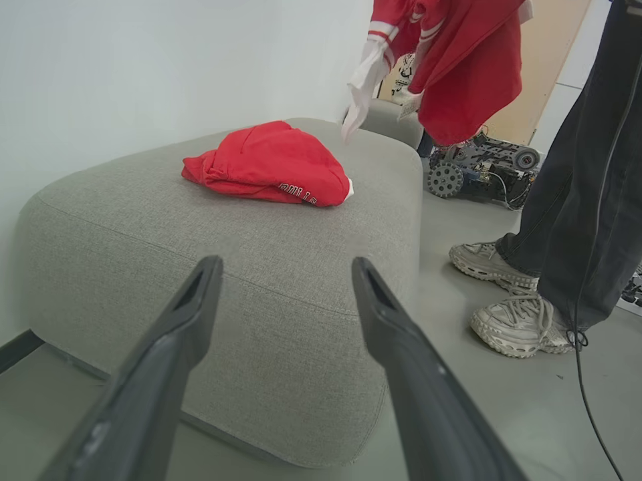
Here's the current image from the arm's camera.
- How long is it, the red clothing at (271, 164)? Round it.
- 21 centimetres
